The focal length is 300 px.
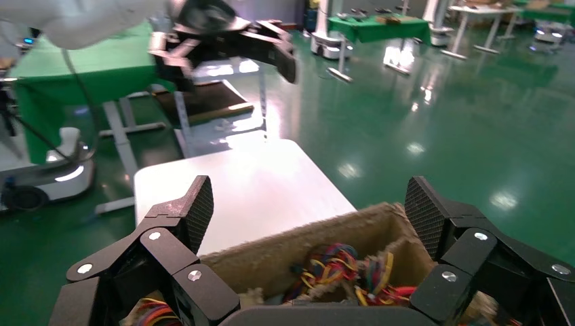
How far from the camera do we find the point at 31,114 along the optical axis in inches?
46.41

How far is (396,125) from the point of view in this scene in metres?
2.764

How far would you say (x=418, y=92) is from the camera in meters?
3.399

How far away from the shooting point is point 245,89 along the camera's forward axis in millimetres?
3508

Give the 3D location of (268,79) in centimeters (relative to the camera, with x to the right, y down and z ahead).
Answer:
(-27.2, -111.9, 381.9)

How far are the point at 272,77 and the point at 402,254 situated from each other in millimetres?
3684

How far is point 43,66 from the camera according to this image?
1.226 m

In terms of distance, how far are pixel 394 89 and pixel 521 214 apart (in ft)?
6.705

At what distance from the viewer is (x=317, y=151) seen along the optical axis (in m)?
2.450

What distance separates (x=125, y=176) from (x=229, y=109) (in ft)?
2.687

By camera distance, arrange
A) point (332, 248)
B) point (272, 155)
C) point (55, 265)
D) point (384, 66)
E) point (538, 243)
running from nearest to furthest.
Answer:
point (332, 248)
point (272, 155)
point (55, 265)
point (538, 243)
point (384, 66)

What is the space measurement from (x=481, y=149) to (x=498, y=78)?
7.091 ft

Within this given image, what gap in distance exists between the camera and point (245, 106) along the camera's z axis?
6.202 feet

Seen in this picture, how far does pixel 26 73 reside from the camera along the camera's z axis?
1147 millimetres

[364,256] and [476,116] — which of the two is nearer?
[364,256]

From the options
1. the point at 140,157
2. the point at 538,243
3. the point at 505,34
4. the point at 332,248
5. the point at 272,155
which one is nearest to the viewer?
the point at 332,248

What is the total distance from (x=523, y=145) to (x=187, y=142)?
8.854 ft

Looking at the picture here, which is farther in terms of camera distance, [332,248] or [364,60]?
[364,60]

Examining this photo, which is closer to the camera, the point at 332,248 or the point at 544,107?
the point at 332,248

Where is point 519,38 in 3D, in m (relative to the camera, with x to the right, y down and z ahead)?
(4.660, -2.605, 5.956)

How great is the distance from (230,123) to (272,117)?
1187 millimetres

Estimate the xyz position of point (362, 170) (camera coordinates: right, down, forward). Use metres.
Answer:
(0.542, 0.031, 2.213)

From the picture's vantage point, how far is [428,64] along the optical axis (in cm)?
428.8
